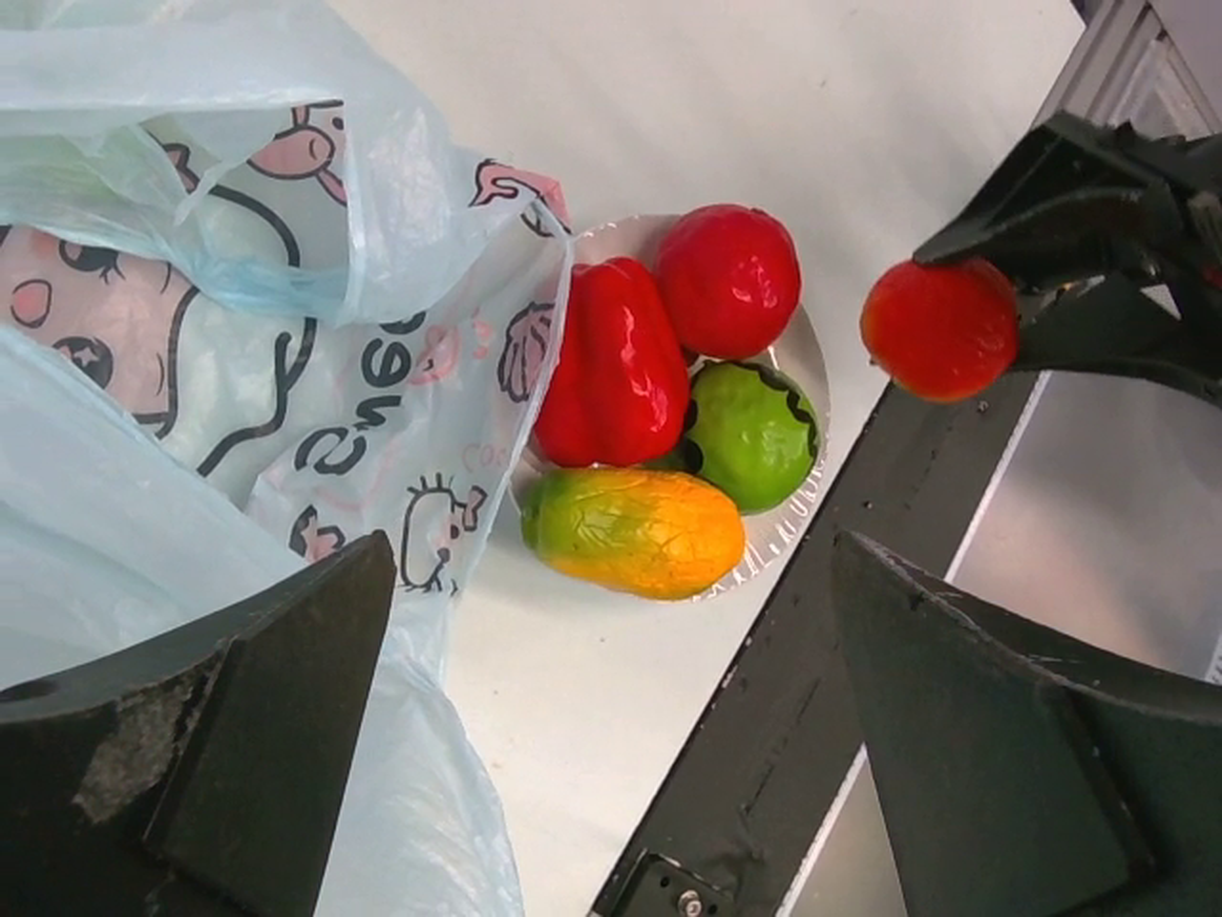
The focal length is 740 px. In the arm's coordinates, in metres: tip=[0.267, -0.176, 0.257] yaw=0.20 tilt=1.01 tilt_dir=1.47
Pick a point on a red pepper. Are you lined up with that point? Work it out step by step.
Red pepper: at (617, 400)
Spot straight below the gripper: (424, 516)
Gap right in the picture ≈ 0.075 m
Gap up in the picture ≈ 0.051 m
Picture right, in the arm's axes = (cos(yaw), sin(yaw)) = (cos(0.20), sin(0.20)) = (0.980, 0.199)
Picture up, in the arm's axes = (-sin(yaw), cos(yaw)) = (-0.199, 0.980)
Move = gap right × picture right + gap up × picture up = 0.075 × (0.980, 0.199) + 0.051 × (-0.199, 0.980) = (0.063, 0.065) m
Goal = tip + move = (0.267, -0.176) + (0.063, 0.065) = (0.330, -0.111) m
Distance to move = √(0.063² + 0.065²) = 0.091 m
Lined up (within 0.02 m)? 0.091 ≥ 0.02, so no
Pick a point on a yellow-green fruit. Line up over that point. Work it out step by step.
Yellow-green fruit: at (642, 533)
Spot straight below the gripper: (424, 516)
Gap right in the picture ≈ 0.086 m
Gap up in the picture ≈ -0.007 m
Picture right, in the arm's axes = (cos(yaw), sin(yaw)) = (cos(0.20), sin(0.20)) = (0.980, 0.199)
Picture up, in the arm's axes = (-sin(yaw), cos(yaw)) = (-0.199, 0.980)
Move = gap right × picture right + gap up × picture up = 0.086 × (0.980, 0.199) + (-0.007) × (-0.199, 0.980) = (0.086, 0.010) m
Goal = tip + move = (0.267, -0.176) + (0.086, 0.010) = (0.353, -0.166) m
Distance to move = √(0.086² + 0.010²) = 0.087 m
Lined up already (within 0.02 m)? 0.087 ≥ 0.02, so no
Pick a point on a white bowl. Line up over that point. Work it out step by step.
White bowl: at (634, 237)
Spot straight below the gripper: (424, 516)
Gap right in the picture ≈ 0.108 m
Gap up in the picture ≈ 0.144 m
Picture right, in the arm's axes = (cos(yaw), sin(yaw)) = (cos(0.20), sin(0.20)) = (0.980, 0.199)
Picture up, in the arm's axes = (-sin(yaw), cos(yaw)) = (-0.199, 0.980)
Move = gap right × picture right + gap up × picture up = 0.108 × (0.980, 0.199) + 0.144 × (-0.199, 0.980) = (0.077, 0.163) m
Goal = tip + move = (0.267, -0.176) + (0.077, 0.163) = (0.344, -0.013) m
Distance to move = √(0.077² + 0.163²) = 0.180 m
Lined up already (within 0.02 m)? 0.180 ≥ 0.02, so no
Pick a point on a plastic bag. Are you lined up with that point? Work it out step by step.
Plastic bag: at (252, 237)
Spot straight below the gripper: (424, 516)
Gap right in the picture ≈ -0.074 m
Gap up in the picture ≈ 0.129 m
Picture right, in the arm's axes = (cos(yaw), sin(yaw)) = (cos(0.20), sin(0.20)) = (0.980, 0.199)
Picture up, in the arm's axes = (-sin(yaw), cos(yaw)) = (-0.199, 0.980)
Move = gap right × picture right + gap up × picture up = -0.074 × (0.980, 0.199) + 0.129 × (-0.199, 0.980) = (-0.098, 0.112) m
Goal = tip + move = (0.267, -0.176) + (-0.098, 0.112) = (0.169, -0.064) m
Distance to move = √((-0.098)² + 0.112²) = 0.149 m
Lined up (within 0.02 m)? 0.149 ≥ 0.02, so no
